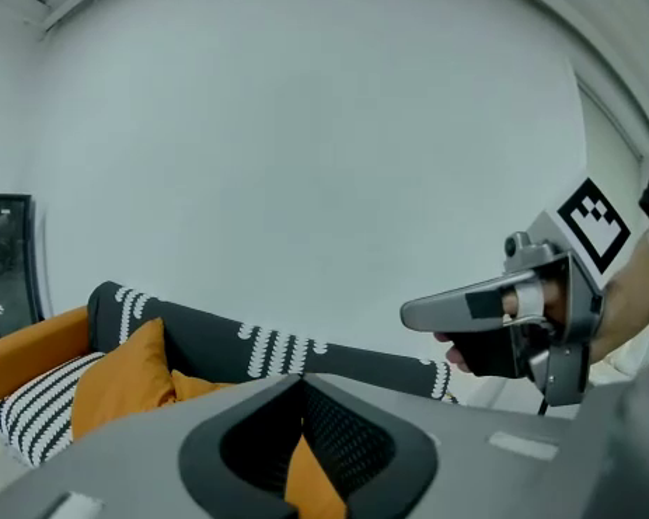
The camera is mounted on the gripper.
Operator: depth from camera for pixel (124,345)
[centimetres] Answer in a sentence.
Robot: It's roughly 48.7 cm from the lens.
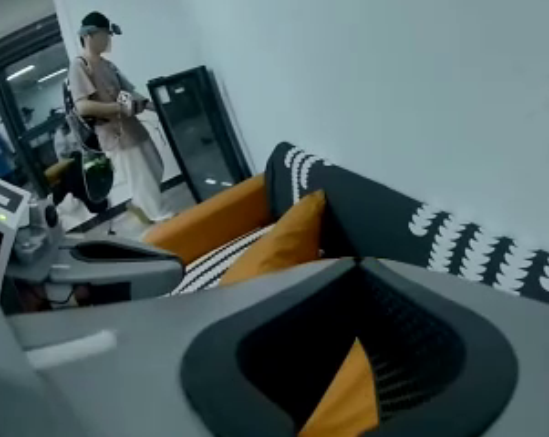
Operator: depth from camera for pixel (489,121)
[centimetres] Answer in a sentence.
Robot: It's roughly 29.5 cm from the lens.
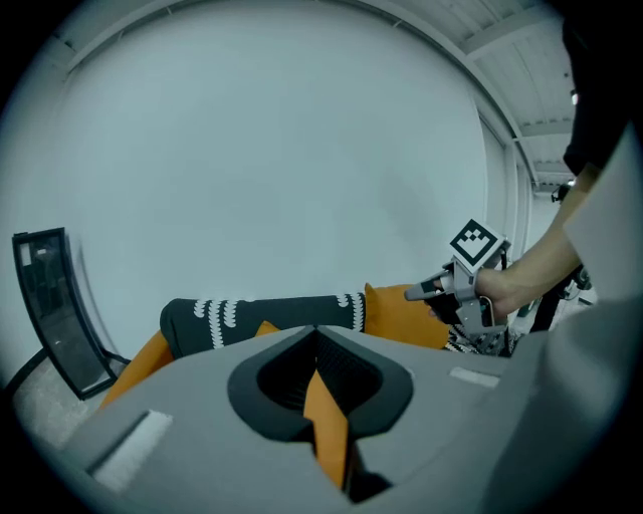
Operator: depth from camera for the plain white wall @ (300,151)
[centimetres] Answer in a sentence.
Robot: It's roughly 53.6 cm from the lens.
